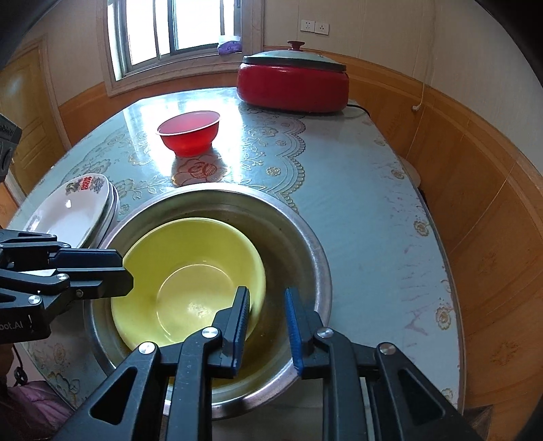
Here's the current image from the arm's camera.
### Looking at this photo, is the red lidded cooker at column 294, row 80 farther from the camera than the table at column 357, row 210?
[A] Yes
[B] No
[A] Yes

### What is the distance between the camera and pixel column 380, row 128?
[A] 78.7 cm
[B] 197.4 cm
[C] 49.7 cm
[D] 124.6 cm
[D] 124.6 cm

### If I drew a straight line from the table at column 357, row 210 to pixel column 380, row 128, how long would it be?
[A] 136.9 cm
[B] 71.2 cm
[A] 136.9 cm

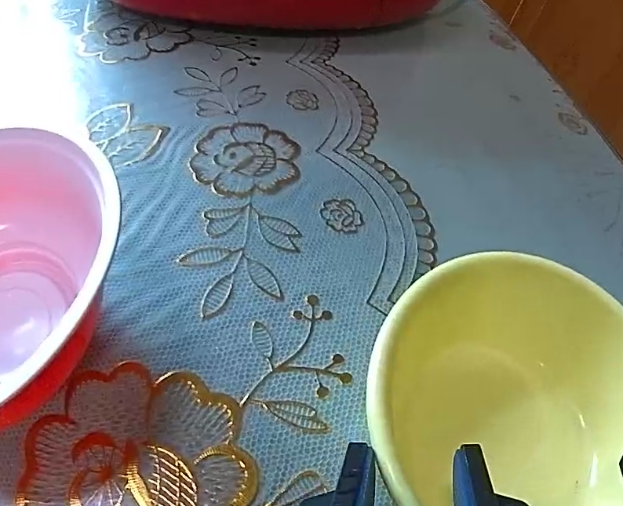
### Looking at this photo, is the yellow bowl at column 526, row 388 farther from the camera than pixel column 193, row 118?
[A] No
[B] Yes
[A] No

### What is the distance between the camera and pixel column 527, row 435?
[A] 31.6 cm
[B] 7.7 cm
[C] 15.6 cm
[C] 15.6 cm

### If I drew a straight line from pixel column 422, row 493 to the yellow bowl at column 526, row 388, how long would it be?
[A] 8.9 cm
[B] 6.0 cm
[B] 6.0 cm

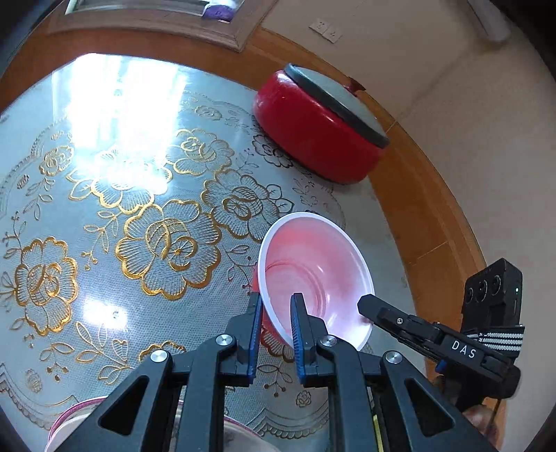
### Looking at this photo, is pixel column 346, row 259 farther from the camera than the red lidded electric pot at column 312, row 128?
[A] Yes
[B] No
[B] No

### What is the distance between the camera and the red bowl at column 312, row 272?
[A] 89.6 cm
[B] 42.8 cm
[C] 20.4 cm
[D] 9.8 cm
[C] 20.4 cm

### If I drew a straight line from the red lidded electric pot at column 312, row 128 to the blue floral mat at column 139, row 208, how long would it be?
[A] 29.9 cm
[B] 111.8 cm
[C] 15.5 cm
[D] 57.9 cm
[A] 29.9 cm

